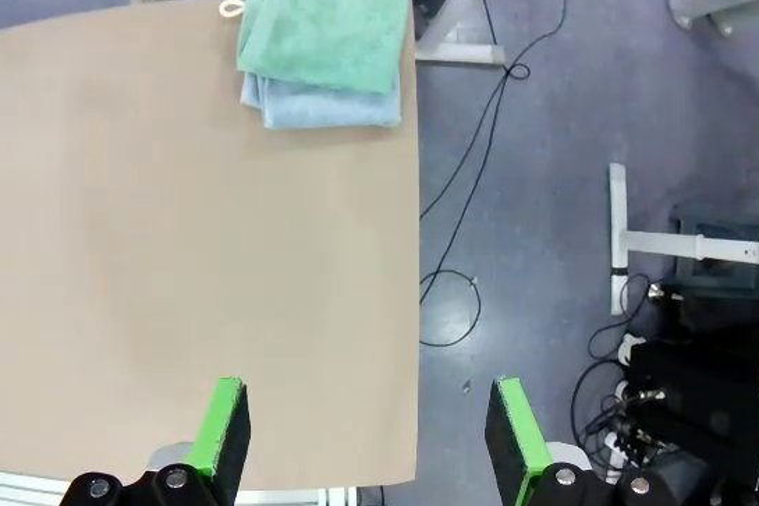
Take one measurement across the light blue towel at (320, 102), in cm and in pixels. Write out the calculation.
True size ~ 17.8 cm
Edge pixels: (241, 101), (400, 104)
Apparent size = sqrt((400 - 241)**2 + (104 - 101)**2) = 159 px
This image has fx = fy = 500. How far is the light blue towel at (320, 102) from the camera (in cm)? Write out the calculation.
Distance = focal length * true size / apparent size = 500 * 17.8 / 159 = 56.0 cm
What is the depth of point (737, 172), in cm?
158.6
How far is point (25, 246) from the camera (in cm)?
52.7
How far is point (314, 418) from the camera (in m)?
0.577
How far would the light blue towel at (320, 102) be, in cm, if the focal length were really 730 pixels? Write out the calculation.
Distance = focal length * true size / apparent size = 730 * 17.8 / 159 = 81.7 cm
